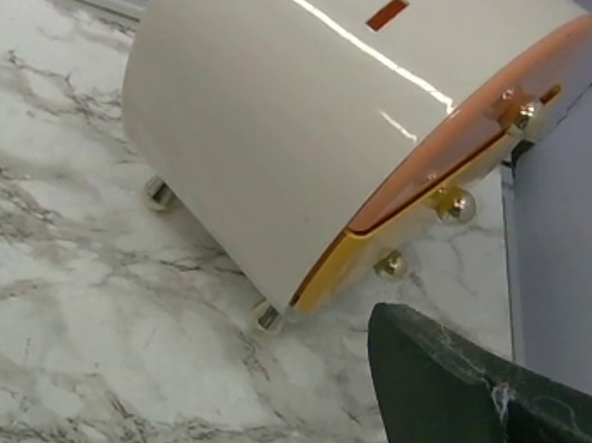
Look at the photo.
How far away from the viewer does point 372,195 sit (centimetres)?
I'd say 31.9 cm.
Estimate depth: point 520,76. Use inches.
Looks like 13.0 in.
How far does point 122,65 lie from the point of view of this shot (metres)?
Its depth is about 0.580 m.
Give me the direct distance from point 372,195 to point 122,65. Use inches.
Approximately 13.6 in.
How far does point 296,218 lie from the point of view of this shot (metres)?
It's roughly 0.347 m from the lens.
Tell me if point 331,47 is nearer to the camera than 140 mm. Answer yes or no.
No
